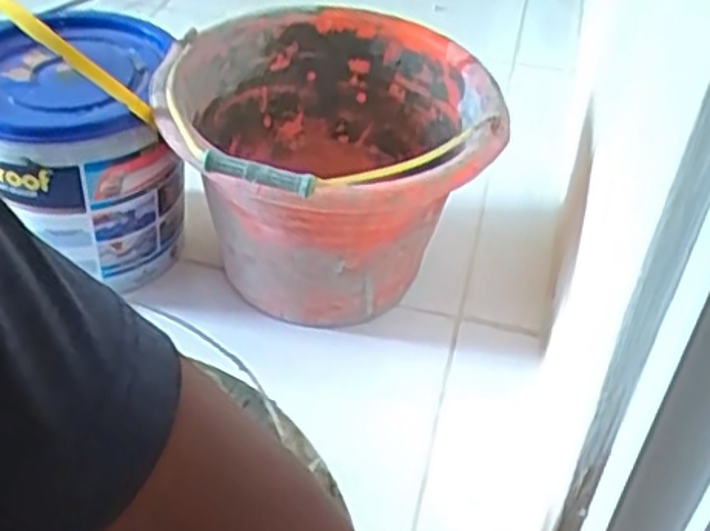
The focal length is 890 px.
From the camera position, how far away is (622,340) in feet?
1.337

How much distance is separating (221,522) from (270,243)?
0.447 meters

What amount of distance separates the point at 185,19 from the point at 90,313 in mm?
1135

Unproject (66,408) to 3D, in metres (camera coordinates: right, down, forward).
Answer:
(-0.083, 0.041, 0.255)

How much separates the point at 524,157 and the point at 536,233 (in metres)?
0.536

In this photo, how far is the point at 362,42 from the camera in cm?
85.5

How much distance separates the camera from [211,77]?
0.795m

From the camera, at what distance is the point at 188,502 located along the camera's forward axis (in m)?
0.284

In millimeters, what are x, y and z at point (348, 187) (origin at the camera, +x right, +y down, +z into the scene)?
(-4, -56, 630)

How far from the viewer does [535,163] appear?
4.449ft

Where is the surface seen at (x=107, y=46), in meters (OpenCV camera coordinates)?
(-0.226, -0.199, 0.805)

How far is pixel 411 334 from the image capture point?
0.800 meters

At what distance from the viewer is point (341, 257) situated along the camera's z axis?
0.726m

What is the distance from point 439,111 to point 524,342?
0.752 feet

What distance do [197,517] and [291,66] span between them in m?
0.641

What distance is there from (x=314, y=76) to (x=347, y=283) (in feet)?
0.820

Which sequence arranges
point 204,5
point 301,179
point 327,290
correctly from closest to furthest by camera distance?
1. point 301,179
2. point 327,290
3. point 204,5

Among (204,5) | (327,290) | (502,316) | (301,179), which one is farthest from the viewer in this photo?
(204,5)

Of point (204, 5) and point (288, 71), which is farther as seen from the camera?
point (204, 5)

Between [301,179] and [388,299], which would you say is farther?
[388,299]

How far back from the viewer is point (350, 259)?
737mm

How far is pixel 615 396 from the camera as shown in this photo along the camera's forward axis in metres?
0.426
